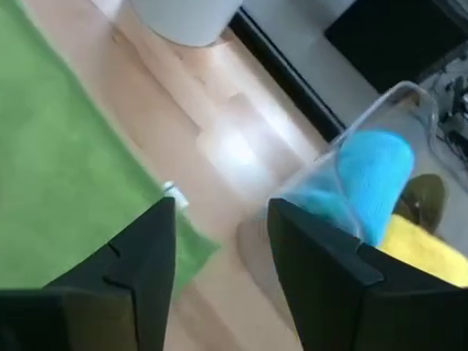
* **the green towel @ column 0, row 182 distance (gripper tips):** 15 cm
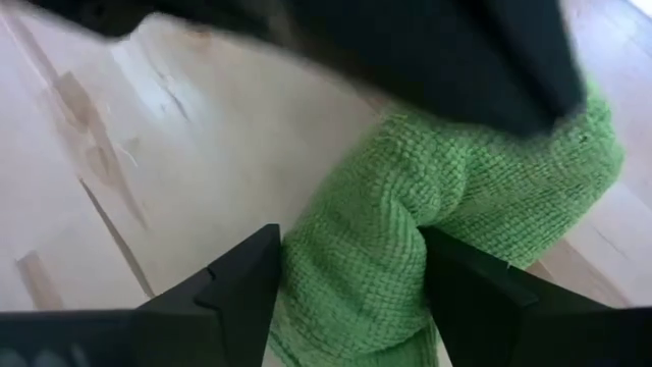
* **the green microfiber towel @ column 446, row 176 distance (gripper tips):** 4 cm
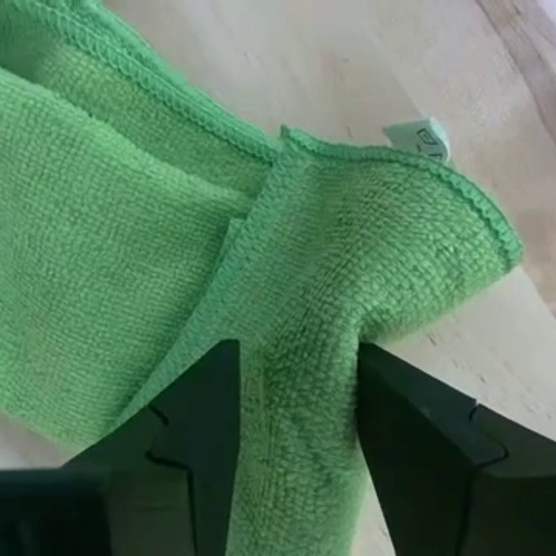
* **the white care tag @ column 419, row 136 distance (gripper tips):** 8 cm
